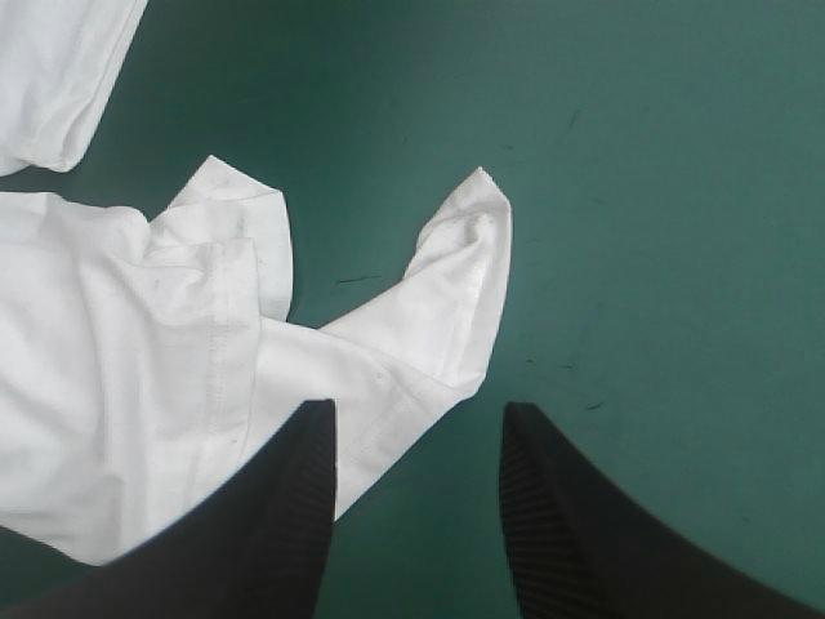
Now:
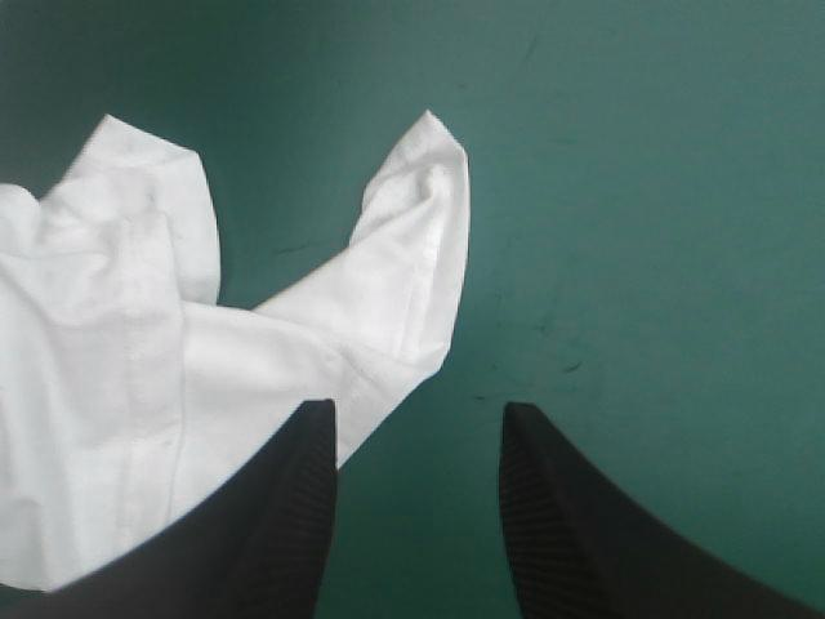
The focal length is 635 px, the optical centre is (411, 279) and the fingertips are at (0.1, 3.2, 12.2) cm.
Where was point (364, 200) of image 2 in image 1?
[418, 241]
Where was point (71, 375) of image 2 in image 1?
[163, 371]
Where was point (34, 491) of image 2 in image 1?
[119, 472]
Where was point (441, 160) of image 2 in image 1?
[488, 209]
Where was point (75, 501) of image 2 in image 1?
[151, 486]
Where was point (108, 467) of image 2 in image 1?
[182, 458]
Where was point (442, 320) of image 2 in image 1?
[480, 352]
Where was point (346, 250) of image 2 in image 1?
[400, 283]
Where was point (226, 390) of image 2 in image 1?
[288, 397]
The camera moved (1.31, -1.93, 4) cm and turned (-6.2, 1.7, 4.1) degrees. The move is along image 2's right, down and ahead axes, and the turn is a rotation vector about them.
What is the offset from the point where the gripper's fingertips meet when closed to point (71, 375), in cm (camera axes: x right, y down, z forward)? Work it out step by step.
Same point in image 1: (163, 371)
Lens distortion: small
With the camera's turn undone = (163, 371) rotated by (6.2, -1.7, -4.1) degrees = (149, 321)
Parallax in x = 149 - 71 = 78 px
Pixels from centre = 149 - 411 = -262 px
Depth = (focal length * move right - pixels from centre * move ahead) / parallax = (635 * 1.31 - (-262) * 4) / 78 = (831.85 - (-1048)) / 78 = 1879.85 / 78 = 24.1 cm
Right of the camera ≈ -12.7 cm
Down from the camera ≈ 3.6 cm
From the fingertips = (right, down, depth) - fingertips = (-12.7, 3.6, 24.1) - (0.1, 3.2, 12.2) = (-12.8, 0.4, 11.9) cm
Would closing now pinch that exact spot? no
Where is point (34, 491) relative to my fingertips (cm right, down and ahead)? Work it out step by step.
Same point in image 1: (119, 472)
Lens distortion: small
With the camera's turn undone = (119, 472) rotated by (6.2, -1.7, -4.1) degrees = (117, 422)
Parallax in x = 117 - 34 = 83 px
Pixels from centre = 117 - 411 = -294 px
Depth = (focal length * move right - pixels from centre * move ahead) / parallax = (635 * 1.31 - (-294) * 4) / 83 = (831.85 - (-1176)) / 83 = 2007.85 / 83 = 24.2 cm
Right of the camera ≈ -14.2 cm
Down from the camera ≈ 8.0 cm
From the fingertips = (right, down, depth) - fingertips = (-14.2, 8.0, 24.2) - (0.1, 3.2, 12.2) = (-14.3, 4.8, 12.0) cm
Would closing now pinch that exact spot? no
